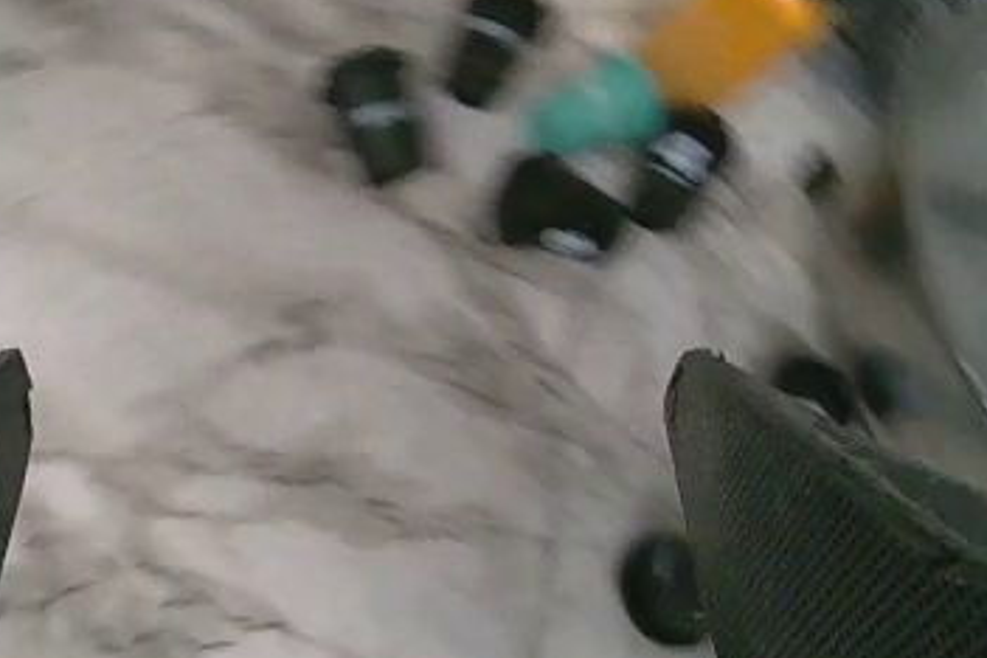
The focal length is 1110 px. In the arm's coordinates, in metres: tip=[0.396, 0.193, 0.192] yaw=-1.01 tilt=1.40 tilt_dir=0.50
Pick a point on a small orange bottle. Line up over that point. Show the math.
Small orange bottle: pixel (763, 9)
Spot straight below the gripper: (122, 635)
Offset right in the picture ≈ 0.183 m
Offset up in the picture ≈ 0.204 m
Picture right, in the arm's axes = (cos(yaw), sin(yaw)) = (cos(-1.01), sin(-1.01)) = (0.532, -0.847)
Picture up, in the arm's axes = (-sin(yaw), cos(yaw)) = (0.847, 0.532)
Move = offset right × picture right + offset up × picture up = 0.183 × (0.532, -0.847) + 0.204 × (0.847, 0.532) = (0.270, -0.046) m
Goal = tip + move = (0.396, 0.193) + (0.270, -0.046) = (0.666, 0.147) m
Length of the move = √(0.270² + (-0.046)²) = 0.274 m
Lined up already (within 0.02 m)? 0.274 ≥ 0.02, so no
